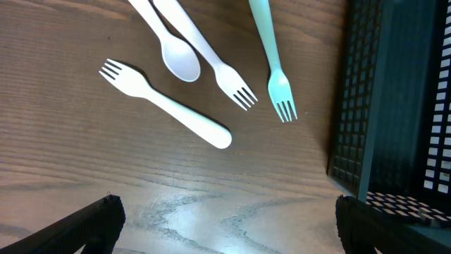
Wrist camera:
left or right to line up w/ the white spoon at pixel x=180, y=59?
Answer:
Left.
Say how the jaws should travel, in their own frame, to arrive at the white fork at pixel x=124, y=77. Report lengths in cm.
Answer:
Left by 10.9 centimetres, up by 1.2 centimetres, forward by 17.1 centimetres.
Verify: TCP axis passes within 2 centimetres of the teal fork at pixel x=279, y=89.
Answer:
No.
Measure how far the white spoon at pixel x=180, y=59 sits above or below the gripper's centerline in the wrist view. Report lengths in cm.
Answer:
Up by 2.9 centimetres.
